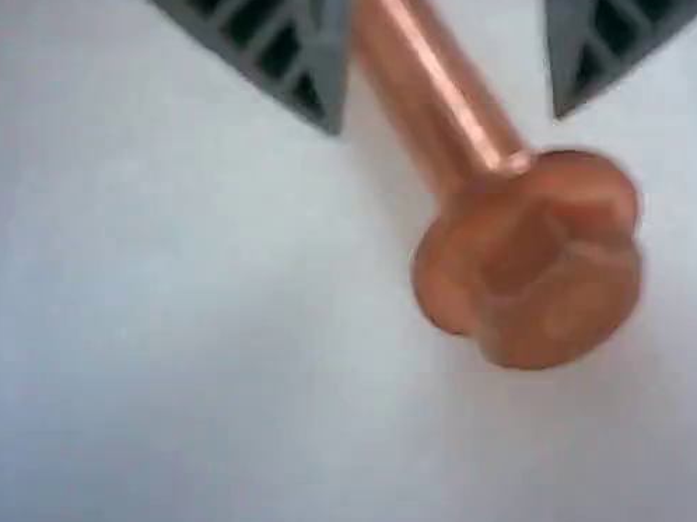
Between point (224, 377) and point (179, 158), the one that lies farther from the camera is point (224, 377).
